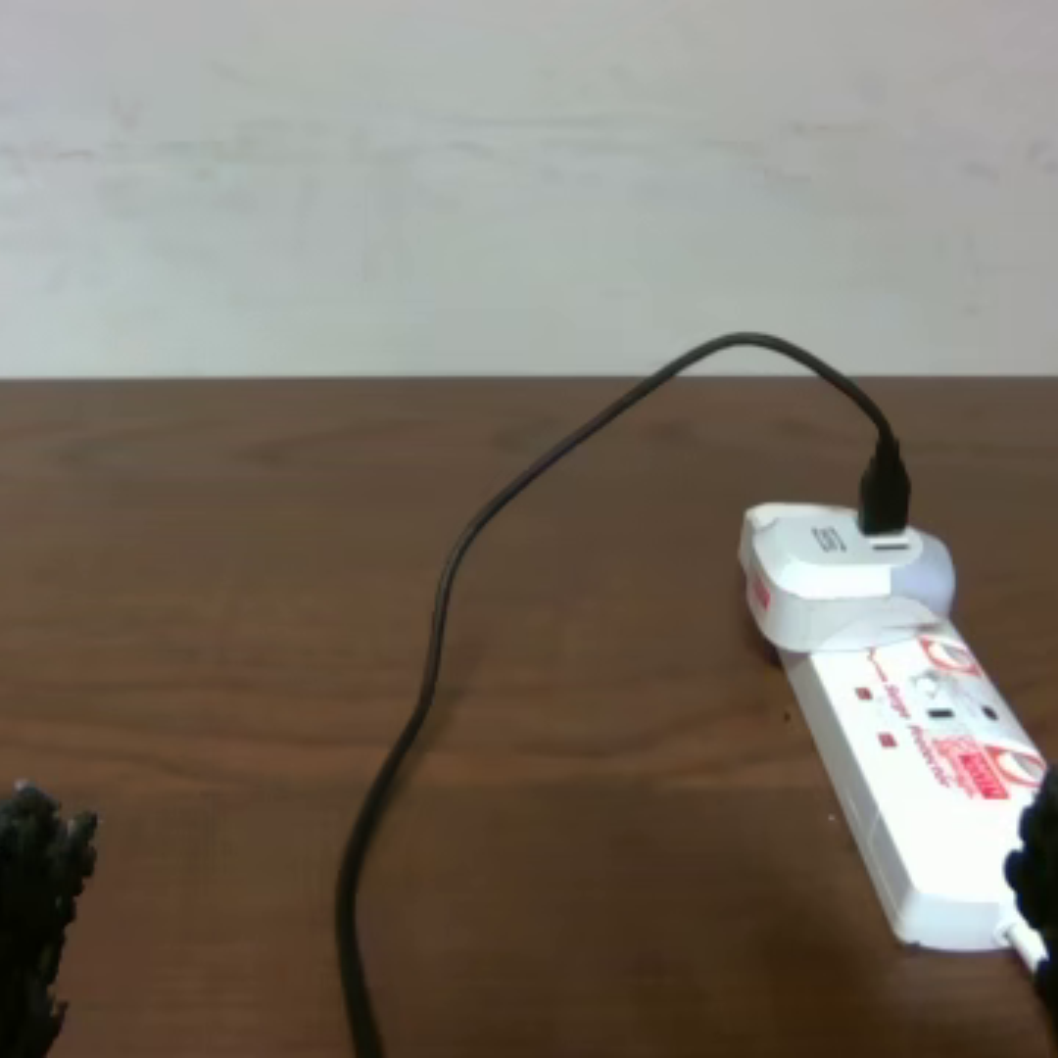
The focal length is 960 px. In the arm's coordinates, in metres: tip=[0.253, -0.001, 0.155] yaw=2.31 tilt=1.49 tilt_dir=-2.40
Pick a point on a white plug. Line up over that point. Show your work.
White plug: pixel (930, 753)
Going straight down, the gripper lands: below the picture
Offset right in the picture ≈ 0.127 m
Offset up in the picture ≈ 0.160 m
Picture right, in the arm's axes = (cos(yaw), sin(yaw)) = (cos(2.31), sin(2.31)) = (-0.674, 0.739)
Picture up, in the arm's axes = (-sin(yaw), cos(yaw)) = (-0.739, -0.674)
Move = offset right × picture right + offset up × picture up = 0.127 × (-0.674, 0.739) + 0.160 × (-0.739, -0.674) = (-0.204, -0.014) m
Target = tip + move = (0.253, -0.001) + (-0.204, -0.014) = (0.049, -0.015) m
Distance to move = √((-0.204)² + (-0.014)²) = 0.204 m
Already lined up (within 0.02 m)? 0.204 ≥ 0.02, so no
